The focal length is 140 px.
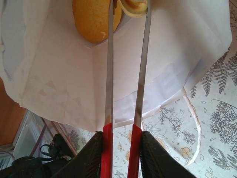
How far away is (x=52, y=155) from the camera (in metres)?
0.396

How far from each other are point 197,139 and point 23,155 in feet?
1.975

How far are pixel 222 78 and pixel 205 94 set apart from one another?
31 mm

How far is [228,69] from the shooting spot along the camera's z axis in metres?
0.202

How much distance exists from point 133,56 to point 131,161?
20.3 centimetres

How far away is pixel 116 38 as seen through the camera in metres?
0.268

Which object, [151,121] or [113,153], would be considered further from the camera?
[113,153]

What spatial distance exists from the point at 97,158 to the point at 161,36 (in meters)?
0.196

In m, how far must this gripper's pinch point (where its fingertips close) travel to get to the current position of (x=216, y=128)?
0.177

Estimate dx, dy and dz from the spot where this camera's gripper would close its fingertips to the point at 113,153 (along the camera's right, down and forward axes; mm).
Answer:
(-15, 102, 211)

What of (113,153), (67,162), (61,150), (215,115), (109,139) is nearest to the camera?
(109,139)

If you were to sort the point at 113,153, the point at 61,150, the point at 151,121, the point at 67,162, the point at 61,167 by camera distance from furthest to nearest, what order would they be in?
the point at 61,150 → the point at 67,162 → the point at 61,167 → the point at 113,153 → the point at 151,121

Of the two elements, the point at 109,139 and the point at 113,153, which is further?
the point at 113,153

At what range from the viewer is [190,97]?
0.228 m

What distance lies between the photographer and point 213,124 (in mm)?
207

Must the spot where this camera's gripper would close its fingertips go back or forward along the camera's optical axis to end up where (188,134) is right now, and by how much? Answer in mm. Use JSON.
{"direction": "forward", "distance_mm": 128}

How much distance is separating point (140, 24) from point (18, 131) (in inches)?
24.54

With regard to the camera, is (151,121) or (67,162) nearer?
(151,121)

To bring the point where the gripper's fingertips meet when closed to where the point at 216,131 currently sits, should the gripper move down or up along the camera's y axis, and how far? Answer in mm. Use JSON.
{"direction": "down", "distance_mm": 26}

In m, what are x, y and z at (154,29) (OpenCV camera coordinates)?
(0.053, -0.092, 0.217)

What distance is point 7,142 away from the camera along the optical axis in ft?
1.924

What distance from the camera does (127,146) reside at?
0.940 ft

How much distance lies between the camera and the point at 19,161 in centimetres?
27.6

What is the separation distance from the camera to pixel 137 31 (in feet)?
0.818

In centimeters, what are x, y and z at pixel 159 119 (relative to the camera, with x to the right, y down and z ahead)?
(7.2, 5.1, 25.4)

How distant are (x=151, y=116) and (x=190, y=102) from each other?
7.0cm

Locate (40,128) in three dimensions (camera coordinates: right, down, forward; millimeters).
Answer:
(-267, 129, 483)
